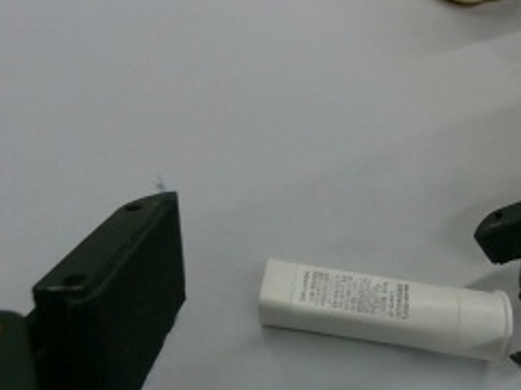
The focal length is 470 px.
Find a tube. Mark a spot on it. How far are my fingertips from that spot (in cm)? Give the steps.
Where the fingertips would meet: pixel (356, 216), depth ≈ 11.4 cm
Tube: pixel (382, 307), depth ≈ 16.4 cm
Forward = object depth − fingertip depth = 16.4 − 11.4 = 5.0 cm
Right of the fingertips ≈ 1.3 cm
Down from the fingertips ≈ 3.5 cm
Straight-line distance = √(forward² + right² + down²) = √(5.0² + 1.3² + 3.5²) = 6.2 cm
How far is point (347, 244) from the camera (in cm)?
20.3
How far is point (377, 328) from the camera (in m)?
0.16
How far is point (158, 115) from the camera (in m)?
0.24
